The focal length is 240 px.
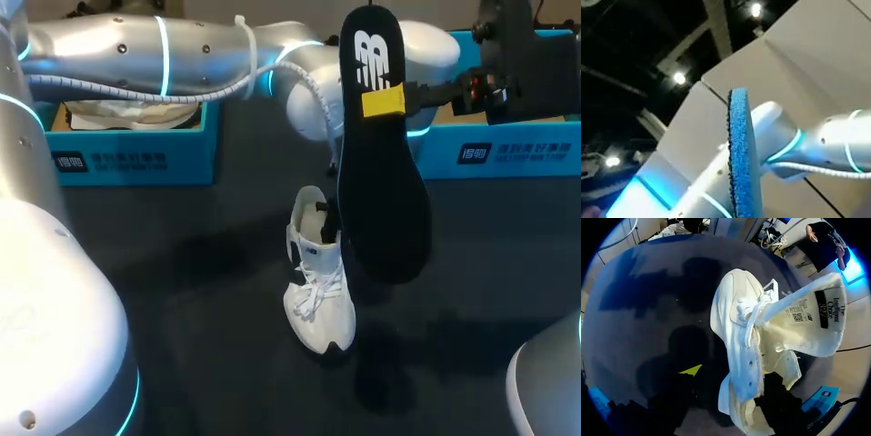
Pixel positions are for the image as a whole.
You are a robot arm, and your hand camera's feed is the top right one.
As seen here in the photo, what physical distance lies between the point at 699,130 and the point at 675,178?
531 mm

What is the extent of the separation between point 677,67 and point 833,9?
4.607 metres

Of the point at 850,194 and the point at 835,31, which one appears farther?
the point at 835,31

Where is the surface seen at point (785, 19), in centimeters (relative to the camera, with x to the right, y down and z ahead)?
(48.2, -83.1, 196.4)

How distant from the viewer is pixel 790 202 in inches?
64.46

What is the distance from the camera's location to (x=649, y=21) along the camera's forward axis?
14.638 feet

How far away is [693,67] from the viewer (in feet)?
19.339

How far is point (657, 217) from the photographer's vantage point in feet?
5.801

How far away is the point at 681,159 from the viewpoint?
77.60 inches

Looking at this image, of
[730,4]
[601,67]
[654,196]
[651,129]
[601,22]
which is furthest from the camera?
[651,129]

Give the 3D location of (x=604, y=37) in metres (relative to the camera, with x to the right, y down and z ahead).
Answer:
(-2.344, -1.546, 4.016)

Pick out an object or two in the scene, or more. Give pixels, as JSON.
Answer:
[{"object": "insole", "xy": [744, 182]}]

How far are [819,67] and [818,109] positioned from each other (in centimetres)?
38.7

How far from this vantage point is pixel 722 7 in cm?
523.1

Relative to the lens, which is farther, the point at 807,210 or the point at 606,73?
the point at 606,73

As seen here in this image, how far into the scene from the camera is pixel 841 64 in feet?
6.053

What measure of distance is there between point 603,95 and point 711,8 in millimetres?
3063

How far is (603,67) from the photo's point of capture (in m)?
4.490
